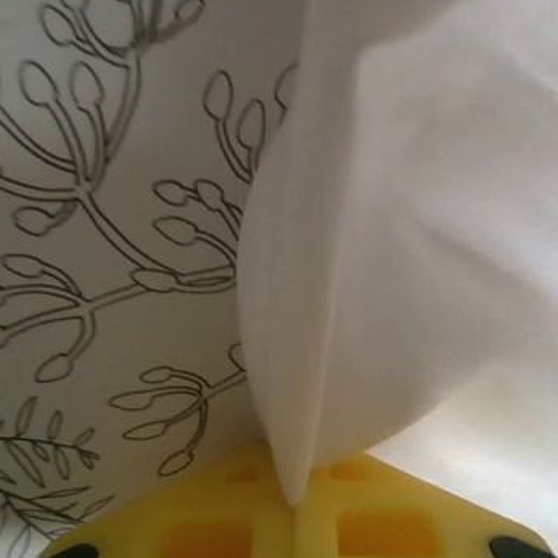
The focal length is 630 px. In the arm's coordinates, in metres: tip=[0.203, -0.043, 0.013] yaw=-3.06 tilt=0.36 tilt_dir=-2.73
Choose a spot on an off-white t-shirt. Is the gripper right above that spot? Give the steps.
Off-white t-shirt: pixel (533, 177)
Going straight down, the gripper lands at: (287, 461)
Error right in the image ~ 0.039 m
Error up in the image ~ 0.041 m
Image right, in the arm's axes = (cos(yaw), sin(yaw)) = (cos(-3.06), sin(-3.06)) = (-0.997, -0.082)
Image up, in the arm's axes = (-sin(yaw), cos(yaw)) = (0.082, -0.997)
Move = error right * image right + error up * image up = 0.039 * (-0.997, -0.082) + 0.041 * (0.082, -0.997) = (-0.036, -0.044) m
Target = tip + move = (0.203, -0.043) + (-0.036, -0.044) = (0.167, -0.087) m
Distance to move = sqrt((-0.036)**2 + (-0.044)**2) = 0.057 m
Lined up (within 0.02 m)? 0.057 >= 0.02, so no
